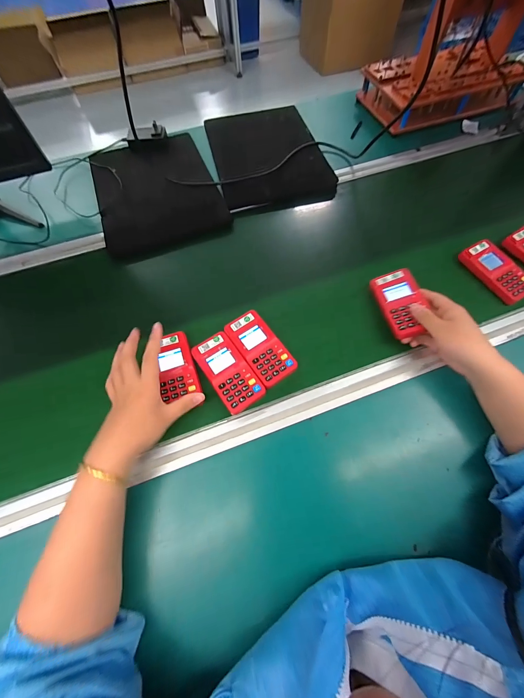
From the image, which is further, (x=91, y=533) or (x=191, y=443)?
(x=191, y=443)

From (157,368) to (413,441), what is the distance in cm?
36.1

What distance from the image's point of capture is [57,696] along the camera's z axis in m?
0.223

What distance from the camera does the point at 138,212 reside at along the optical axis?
568mm

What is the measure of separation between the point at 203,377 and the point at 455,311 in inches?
14.72

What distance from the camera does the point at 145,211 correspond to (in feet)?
1.871

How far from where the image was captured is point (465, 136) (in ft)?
2.273

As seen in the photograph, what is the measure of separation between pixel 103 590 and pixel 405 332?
48.7 cm

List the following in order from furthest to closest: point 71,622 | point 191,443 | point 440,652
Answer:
1. point 191,443
2. point 71,622
3. point 440,652

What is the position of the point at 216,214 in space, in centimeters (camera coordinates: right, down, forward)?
(-8.9, -26.0, 54.2)

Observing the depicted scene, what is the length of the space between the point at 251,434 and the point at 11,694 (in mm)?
292

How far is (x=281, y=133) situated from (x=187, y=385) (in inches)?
26.78

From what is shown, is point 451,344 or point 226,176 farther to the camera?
point 226,176

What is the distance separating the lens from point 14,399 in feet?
1.505

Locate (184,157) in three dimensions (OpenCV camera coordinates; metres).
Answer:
(-0.180, -0.443, 0.645)

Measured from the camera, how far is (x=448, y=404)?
0.403 meters

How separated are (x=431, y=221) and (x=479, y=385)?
0.674 meters

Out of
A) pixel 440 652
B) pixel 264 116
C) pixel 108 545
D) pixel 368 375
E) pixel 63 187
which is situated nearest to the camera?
pixel 440 652

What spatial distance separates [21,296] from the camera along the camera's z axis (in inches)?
31.09

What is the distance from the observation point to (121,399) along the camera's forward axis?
1.140ft

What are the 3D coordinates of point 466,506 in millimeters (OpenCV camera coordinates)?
(254, 196, 348)

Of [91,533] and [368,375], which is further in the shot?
[368,375]

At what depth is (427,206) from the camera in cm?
82.3
